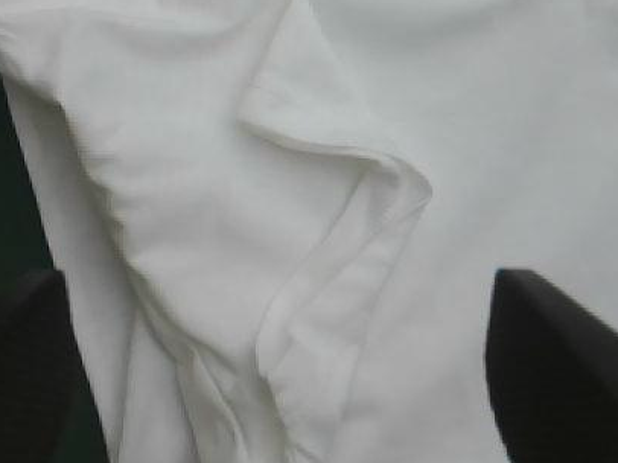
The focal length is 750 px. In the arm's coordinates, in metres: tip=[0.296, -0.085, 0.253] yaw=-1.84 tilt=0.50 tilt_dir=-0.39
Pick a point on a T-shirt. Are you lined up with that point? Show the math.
T-shirt: at (370, 55)
Going straight down, the gripper lands at: (253, 263)
Error right in the image ≈ 0.051 m
Error up in the image ≈ 0.083 m
Image right, in the arm's axes = (cos(yaw), sin(yaw)) = (cos(-1.84), sin(-1.84)) = (-0.266, -0.964)
Image up, in the arm's axes = (-sin(yaw), cos(yaw)) = (0.964, -0.266)
Move = error right * image right + error up * image up = 0.051 * (-0.266, -0.964) + 0.083 * (0.964, -0.266) = (0.066, -0.071) m
Target = tip + move = (0.296, -0.085) + (0.066, -0.071) = (0.362, -0.156) m
Length of the move = sqrt(0.066^2 + (-0.071)^2) = 0.097 m
Lined up (within 0.02 m)? 0.097 >= 0.02, so no
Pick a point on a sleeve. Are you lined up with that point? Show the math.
Sleeve: at (262, 203)
Going straight down, the gripper lands at: (253, 263)
Error right in the image ≈ 0.005 m
Error up in the image ≈ 0.024 m
Image right, in the arm's axes = (cos(yaw), sin(yaw)) = (cos(-1.84), sin(-1.84)) = (-0.266, -0.964)
Image up, in the arm's axes = (-sin(yaw), cos(yaw)) = (0.964, -0.266)
Move = error right * image right + error up * image up = 0.005 * (-0.266, -0.964) + 0.024 * (0.964, -0.266) = (0.022, -0.011) m
Target = tip + move = (0.296, -0.085) + (0.022, -0.011) = (0.318, -0.096) m
Length of the move = sqrt(0.022^2 + (-0.011)^2) = 0.025 m
Lined up (within 0.02 m)? 0.025 >= 0.02, so no
